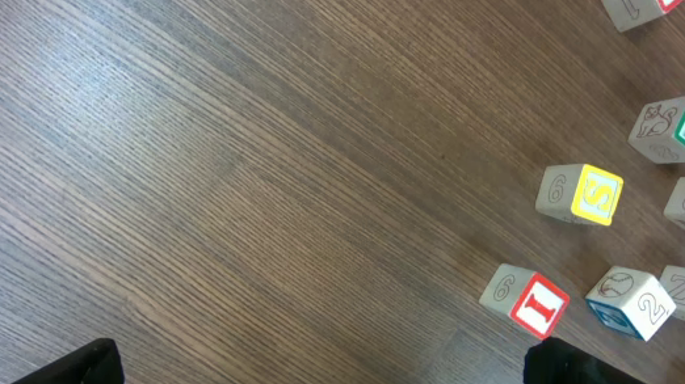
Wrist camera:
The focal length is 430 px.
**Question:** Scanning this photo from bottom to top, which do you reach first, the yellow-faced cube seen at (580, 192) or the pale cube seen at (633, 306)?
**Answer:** The pale cube.

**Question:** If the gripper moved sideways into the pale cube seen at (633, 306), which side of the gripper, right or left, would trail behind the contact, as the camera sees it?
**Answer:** Left.

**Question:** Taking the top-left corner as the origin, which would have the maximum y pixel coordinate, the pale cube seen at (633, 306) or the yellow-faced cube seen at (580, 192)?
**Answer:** The pale cube.

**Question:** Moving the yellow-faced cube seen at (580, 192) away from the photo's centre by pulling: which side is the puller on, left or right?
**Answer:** Right.

